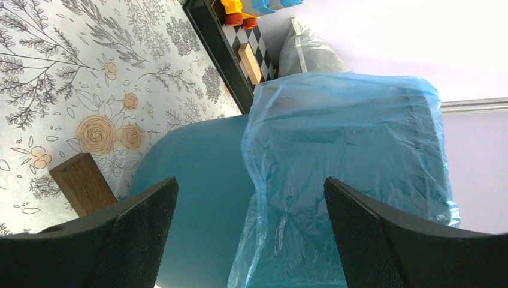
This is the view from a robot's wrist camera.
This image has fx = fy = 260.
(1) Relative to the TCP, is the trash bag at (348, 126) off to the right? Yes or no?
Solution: Yes.
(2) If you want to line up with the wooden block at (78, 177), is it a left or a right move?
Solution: left
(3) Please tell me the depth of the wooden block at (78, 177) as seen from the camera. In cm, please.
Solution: 21.5
